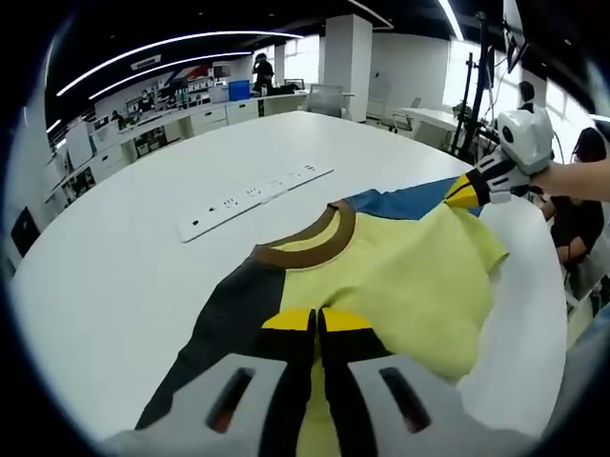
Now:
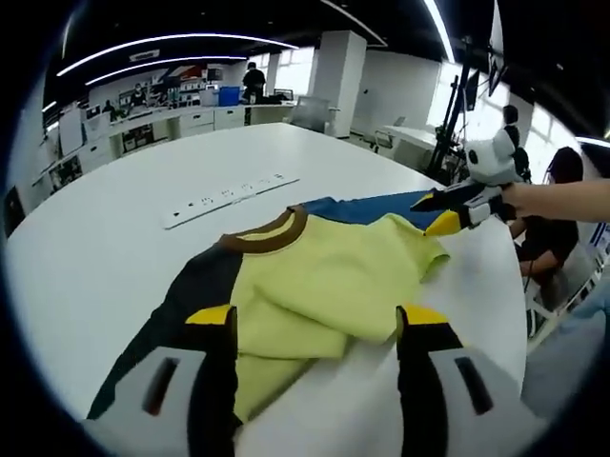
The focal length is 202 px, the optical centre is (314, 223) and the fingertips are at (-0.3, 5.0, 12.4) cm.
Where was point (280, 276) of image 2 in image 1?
[334, 293]
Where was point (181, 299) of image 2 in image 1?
[214, 334]
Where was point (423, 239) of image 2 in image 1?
[483, 233]
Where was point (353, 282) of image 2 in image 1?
[419, 294]
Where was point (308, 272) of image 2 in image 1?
[365, 285]
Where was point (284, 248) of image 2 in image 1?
[334, 258]
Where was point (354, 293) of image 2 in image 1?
[423, 309]
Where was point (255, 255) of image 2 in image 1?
[300, 270]
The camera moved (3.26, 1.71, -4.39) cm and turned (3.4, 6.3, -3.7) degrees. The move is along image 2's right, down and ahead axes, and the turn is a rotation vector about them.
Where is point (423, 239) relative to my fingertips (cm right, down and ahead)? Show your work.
Match in image 1: (483, 233)
Lens distortion: too large to triangulate
Depth by eye ≈ 24.3 cm
Right of the camera ≈ 14.7 cm
Down from the camera ≈ 2.2 cm
From the fingertips = (right, down, depth) - fingertips = (14.7, 2.2, 24.3) - (-0.3, 5.0, 12.4) = (15.0, -2.8, 11.9) cm
Between the fingers? no
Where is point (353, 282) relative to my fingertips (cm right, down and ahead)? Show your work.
Match in image 1: (419, 294)
Lens distortion: too large to triangulate
Depth by eye ≈ 21.9 cm
Right of the camera ≈ 4.4 cm
Down from the camera ≈ 6.7 cm
From the fingertips = (right, down, depth) - fingertips = (4.4, 6.7, 21.9) - (-0.3, 5.0, 12.4) = (4.7, 1.7, 9.5) cm
Between the fingers? no
